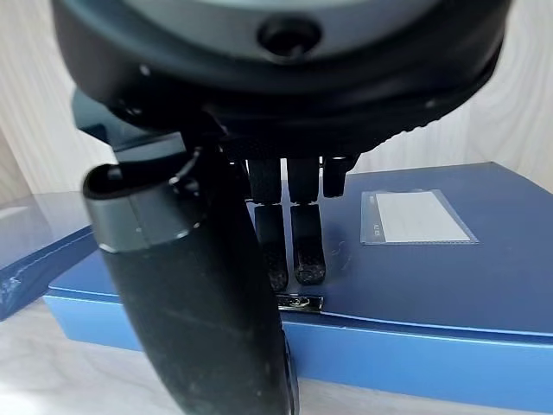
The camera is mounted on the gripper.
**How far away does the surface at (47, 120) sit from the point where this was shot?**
0.42 m

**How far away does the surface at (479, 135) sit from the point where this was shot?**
0.28 m

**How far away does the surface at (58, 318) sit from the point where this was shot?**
0.17 m

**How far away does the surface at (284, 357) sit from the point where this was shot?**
0.08 m

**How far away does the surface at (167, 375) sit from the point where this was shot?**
0.06 m

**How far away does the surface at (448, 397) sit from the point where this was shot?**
0.11 m

